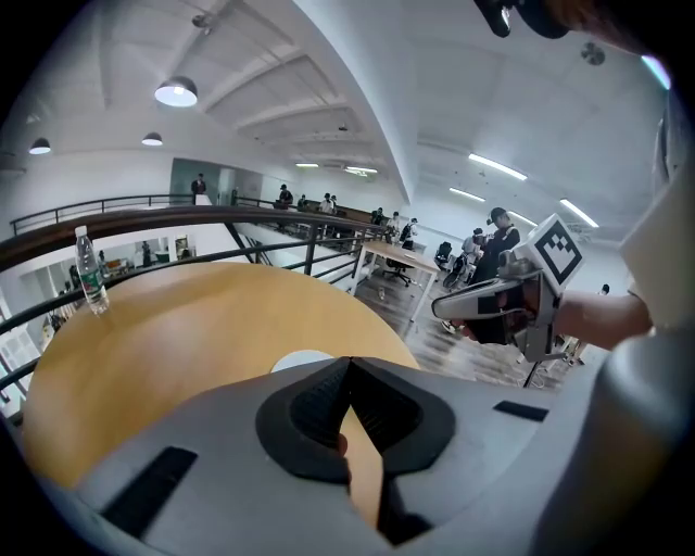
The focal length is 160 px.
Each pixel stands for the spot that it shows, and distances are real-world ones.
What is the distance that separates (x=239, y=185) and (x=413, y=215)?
7.006 metres

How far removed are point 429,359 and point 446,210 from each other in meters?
6.021

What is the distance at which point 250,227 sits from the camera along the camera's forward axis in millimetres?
5185

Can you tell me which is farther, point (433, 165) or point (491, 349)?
point (433, 165)

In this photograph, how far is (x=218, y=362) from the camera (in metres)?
0.251

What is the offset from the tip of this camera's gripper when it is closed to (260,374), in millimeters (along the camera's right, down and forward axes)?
(-178, 136, 153)

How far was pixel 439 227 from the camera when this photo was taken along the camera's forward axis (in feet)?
18.779

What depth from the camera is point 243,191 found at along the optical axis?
18.407ft

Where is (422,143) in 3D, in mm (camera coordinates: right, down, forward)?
(2092, -3739, 3655)

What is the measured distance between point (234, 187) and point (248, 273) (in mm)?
6982

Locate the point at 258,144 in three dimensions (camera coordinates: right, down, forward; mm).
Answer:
(-3675, -5351, 5120)

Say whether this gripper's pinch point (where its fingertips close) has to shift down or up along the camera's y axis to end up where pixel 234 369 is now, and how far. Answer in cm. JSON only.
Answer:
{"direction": "down", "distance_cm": 12.8}

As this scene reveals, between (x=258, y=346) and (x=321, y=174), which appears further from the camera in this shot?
(x=321, y=174)

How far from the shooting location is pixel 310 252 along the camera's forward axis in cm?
137.8

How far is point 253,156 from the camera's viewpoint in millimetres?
5194

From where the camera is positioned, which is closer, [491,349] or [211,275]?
[211,275]

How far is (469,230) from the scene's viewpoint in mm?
5374

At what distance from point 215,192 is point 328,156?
455.1 cm

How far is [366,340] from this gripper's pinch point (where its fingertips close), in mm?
351

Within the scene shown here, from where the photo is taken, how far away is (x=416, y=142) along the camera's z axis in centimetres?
352.4

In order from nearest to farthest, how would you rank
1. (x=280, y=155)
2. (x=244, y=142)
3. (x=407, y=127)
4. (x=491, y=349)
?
1. (x=491, y=349)
2. (x=407, y=127)
3. (x=244, y=142)
4. (x=280, y=155)

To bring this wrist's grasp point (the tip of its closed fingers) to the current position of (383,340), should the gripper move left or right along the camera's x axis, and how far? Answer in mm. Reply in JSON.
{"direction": "right", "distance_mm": 93}

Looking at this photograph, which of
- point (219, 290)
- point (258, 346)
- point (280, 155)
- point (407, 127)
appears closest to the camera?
point (258, 346)

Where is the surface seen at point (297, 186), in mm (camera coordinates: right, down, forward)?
(-2352, -4055, 6685)

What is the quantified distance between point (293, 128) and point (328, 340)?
658.5cm

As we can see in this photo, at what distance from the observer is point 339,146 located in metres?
5.016

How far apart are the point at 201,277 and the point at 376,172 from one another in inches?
258.03
